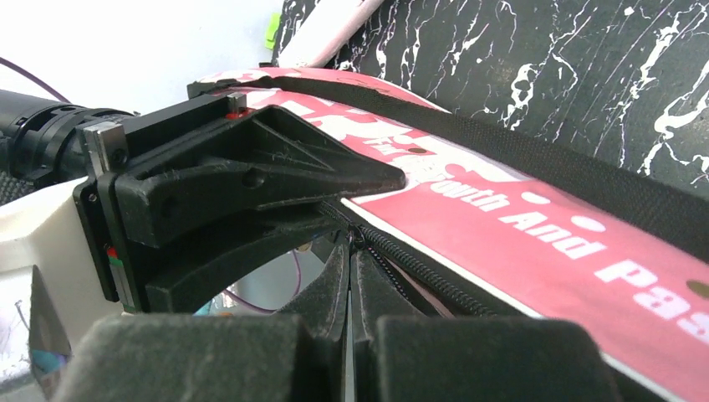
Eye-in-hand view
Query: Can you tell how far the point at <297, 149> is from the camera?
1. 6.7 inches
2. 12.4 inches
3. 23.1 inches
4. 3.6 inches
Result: 1
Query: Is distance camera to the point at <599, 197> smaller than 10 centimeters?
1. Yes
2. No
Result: 2
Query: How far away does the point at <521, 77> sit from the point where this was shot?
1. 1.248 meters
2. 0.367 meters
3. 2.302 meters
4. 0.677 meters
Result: 2
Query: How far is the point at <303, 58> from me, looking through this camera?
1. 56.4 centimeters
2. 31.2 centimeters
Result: 1
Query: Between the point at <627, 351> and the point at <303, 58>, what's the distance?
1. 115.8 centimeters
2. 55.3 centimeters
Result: 2
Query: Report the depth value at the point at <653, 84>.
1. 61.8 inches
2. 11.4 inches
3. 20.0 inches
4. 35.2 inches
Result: 2
